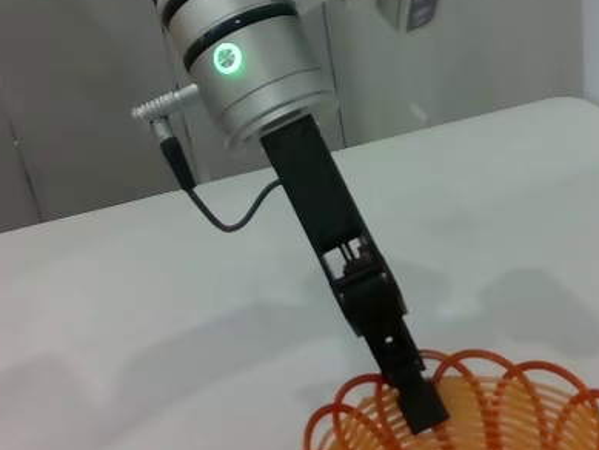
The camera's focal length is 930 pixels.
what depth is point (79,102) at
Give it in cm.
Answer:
About 218.2 cm from the camera.
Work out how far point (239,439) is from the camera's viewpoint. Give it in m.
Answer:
The depth is 0.507 m.
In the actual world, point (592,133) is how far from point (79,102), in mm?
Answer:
approx 1586 mm
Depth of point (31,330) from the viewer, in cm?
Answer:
63.3 cm from the camera.
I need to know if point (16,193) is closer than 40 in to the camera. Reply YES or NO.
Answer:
NO
